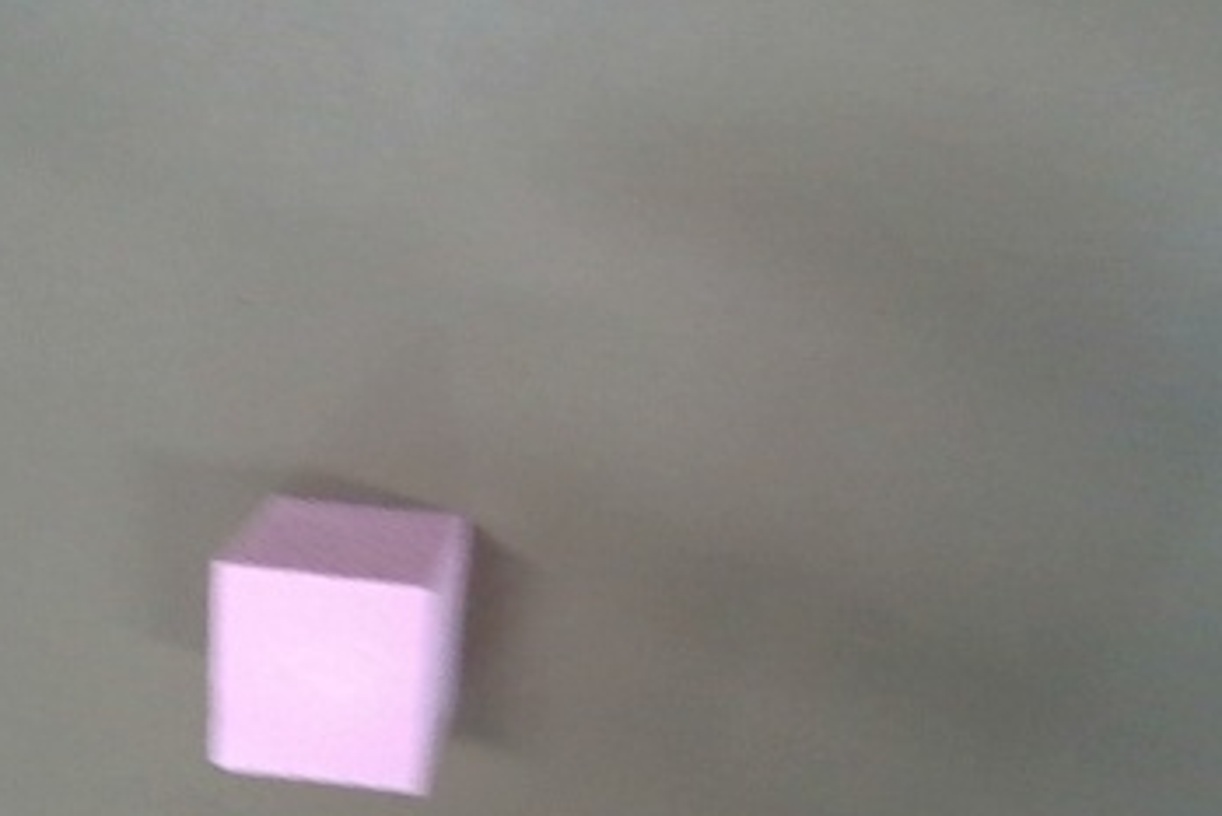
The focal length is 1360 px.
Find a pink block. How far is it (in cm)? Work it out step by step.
Location: (337, 600)
Edges: (319, 780), (347, 505)
Apparent size = sqrt((347 - 319)^2 + (780 - 505)^2) = 276 px
True size ≈ 8.2 cm
Distance = focal length * true size / apparent size = 1360 * 8.2 / 276 = 40.4 cm
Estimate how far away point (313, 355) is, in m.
0.41
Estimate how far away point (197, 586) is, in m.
0.44
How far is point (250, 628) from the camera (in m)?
0.38
